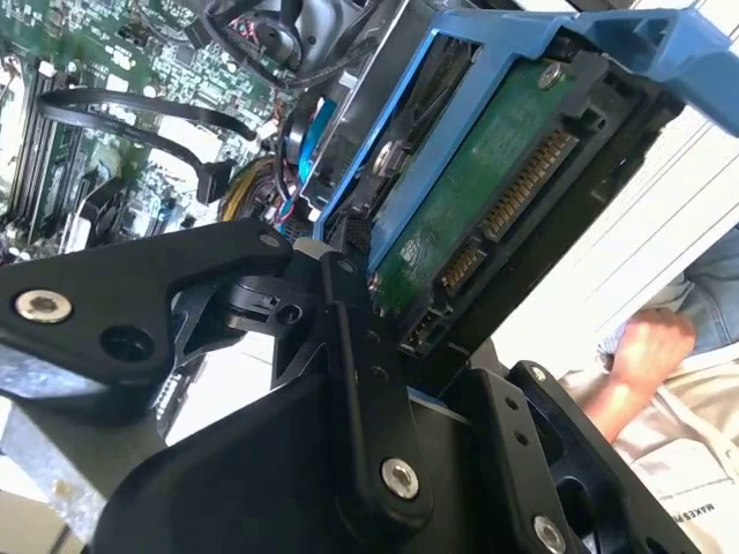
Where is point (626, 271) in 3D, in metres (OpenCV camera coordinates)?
(0.251, -0.004, 0.441)

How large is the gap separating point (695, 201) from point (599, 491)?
1.340 feet

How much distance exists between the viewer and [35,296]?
0.063 metres

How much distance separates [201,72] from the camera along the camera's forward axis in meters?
0.327

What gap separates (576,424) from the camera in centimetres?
10.2

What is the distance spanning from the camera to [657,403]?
630 mm

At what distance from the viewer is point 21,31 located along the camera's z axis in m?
0.312

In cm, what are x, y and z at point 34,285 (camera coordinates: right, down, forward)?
(-4.8, 0.1, 6.5)

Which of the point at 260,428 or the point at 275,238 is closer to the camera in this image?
the point at 260,428

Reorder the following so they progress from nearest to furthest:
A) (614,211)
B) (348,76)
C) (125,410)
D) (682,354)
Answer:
(125,410), (348,76), (614,211), (682,354)

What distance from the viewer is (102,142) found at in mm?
352

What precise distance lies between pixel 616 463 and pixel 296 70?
0.322 metres

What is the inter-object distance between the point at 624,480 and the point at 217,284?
93mm

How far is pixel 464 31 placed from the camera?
13.8 centimetres

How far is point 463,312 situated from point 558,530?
0.154ft

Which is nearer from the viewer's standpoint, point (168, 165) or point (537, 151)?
point (537, 151)

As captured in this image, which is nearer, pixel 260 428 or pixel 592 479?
pixel 260 428

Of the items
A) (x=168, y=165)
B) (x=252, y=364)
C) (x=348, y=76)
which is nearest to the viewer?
(x=348, y=76)

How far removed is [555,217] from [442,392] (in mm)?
50

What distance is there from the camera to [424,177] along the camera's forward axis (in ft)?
0.413

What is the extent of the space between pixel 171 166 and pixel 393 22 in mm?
231

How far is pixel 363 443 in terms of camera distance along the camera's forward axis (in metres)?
0.066

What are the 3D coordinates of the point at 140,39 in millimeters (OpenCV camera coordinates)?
(-157, -163, 313)
